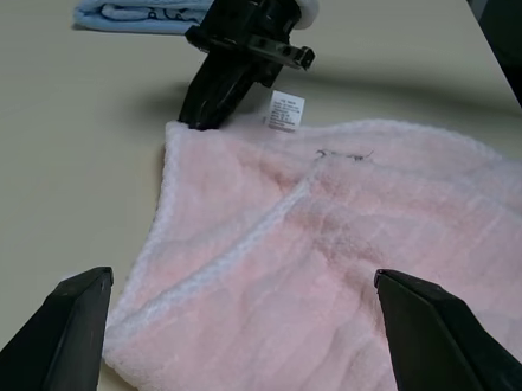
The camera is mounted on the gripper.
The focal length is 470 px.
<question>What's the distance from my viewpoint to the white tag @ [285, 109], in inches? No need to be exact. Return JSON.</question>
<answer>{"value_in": 14}</answer>
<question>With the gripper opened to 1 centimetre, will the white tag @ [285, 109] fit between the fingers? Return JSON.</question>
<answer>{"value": false}</answer>
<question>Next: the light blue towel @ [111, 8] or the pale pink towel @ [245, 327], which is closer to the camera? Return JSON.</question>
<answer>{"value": "pale pink towel"}</answer>
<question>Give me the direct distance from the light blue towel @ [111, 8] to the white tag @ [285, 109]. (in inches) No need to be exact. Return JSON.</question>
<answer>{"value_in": 10}</answer>
